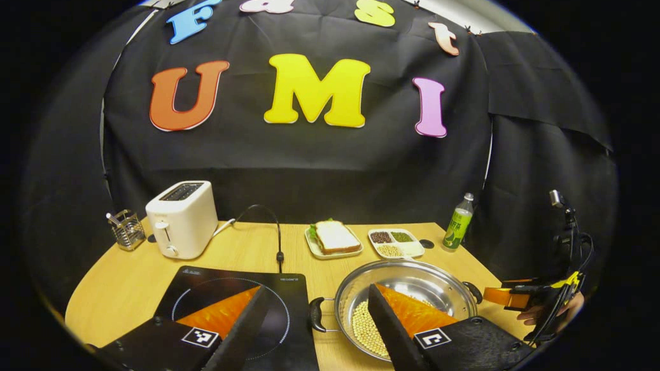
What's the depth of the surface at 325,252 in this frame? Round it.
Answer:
Close to 46 cm.
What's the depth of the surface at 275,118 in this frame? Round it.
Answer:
Close to 62 cm.
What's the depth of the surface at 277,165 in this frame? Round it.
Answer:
Close to 65 cm.
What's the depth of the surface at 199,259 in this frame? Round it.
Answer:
Close to 39 cm.
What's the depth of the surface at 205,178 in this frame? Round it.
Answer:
Close to 61 cm.
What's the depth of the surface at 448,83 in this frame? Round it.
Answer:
Close to 65 cm.
